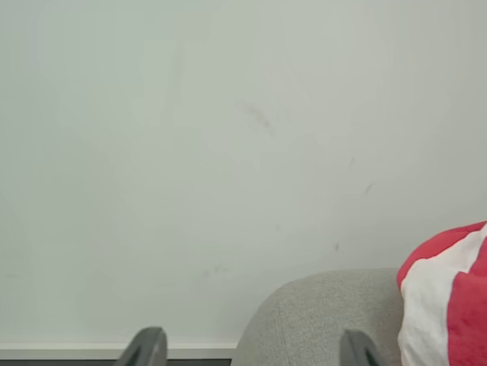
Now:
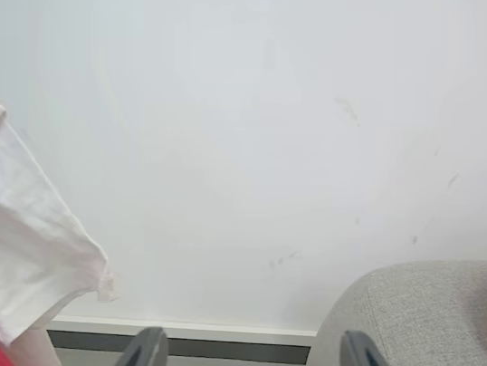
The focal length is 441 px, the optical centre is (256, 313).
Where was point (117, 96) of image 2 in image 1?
[14, 106]
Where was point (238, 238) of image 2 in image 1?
[157, 252]
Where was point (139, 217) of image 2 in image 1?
[49, 233]
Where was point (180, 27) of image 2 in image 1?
[78, 33]
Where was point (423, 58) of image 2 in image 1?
[330, 67]
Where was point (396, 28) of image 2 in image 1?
[302, 37]
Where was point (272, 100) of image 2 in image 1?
[181, 109]
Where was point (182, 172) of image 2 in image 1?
[91, 185]
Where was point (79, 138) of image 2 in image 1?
out of view
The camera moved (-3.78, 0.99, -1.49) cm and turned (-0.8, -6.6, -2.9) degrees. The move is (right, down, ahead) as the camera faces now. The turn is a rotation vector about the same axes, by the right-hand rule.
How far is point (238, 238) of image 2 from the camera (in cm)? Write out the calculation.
In image 1: (157, 252)
Lens distortion: small
Corrected for the turn = (157, 252) rotated by (0.8, 6.6, 2.9) degrees = (212, 243)
Disparity in x = 212 - 238 = -26 px
Pixels from centre = 212 - 256 = -44 px
Depth = (focal length · move right - pixels from centre · move ahead) / disparity = (441 · (-3.78) - (-44) · (-1.49)) / (-26) = (-1666.98 - 65.56) / (-26) = -1732.54 / (-26) = 66.6 cm
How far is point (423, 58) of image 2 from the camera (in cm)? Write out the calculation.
In image 1: (330, 67)
Lens distortion: too large to triangulate
Depth ≈ 52.5 cm
